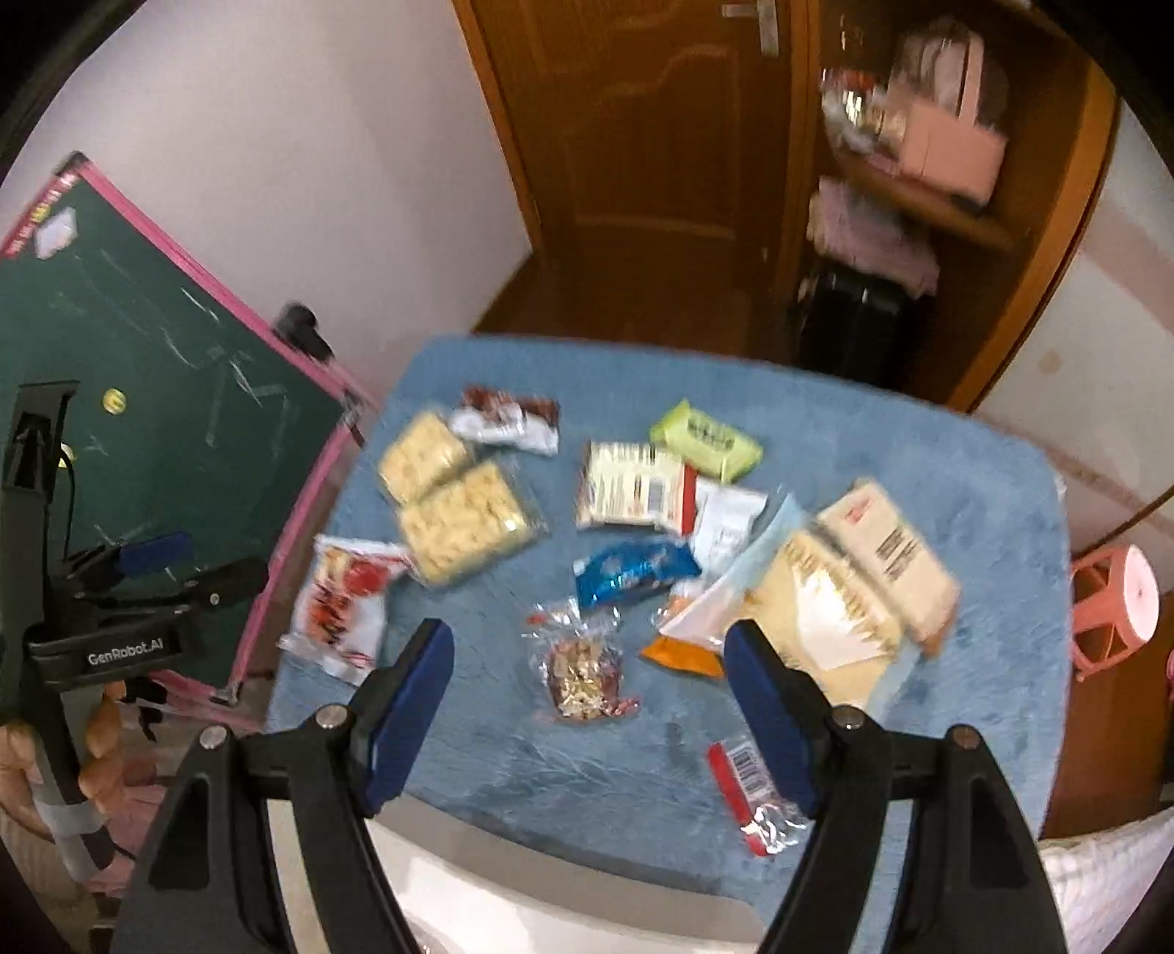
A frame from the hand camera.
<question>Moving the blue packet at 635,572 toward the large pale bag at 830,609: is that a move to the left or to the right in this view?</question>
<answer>right</answer>
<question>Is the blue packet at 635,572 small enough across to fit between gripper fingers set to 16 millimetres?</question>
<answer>no</answer>
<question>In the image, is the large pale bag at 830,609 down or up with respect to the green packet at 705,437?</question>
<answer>down</answer>
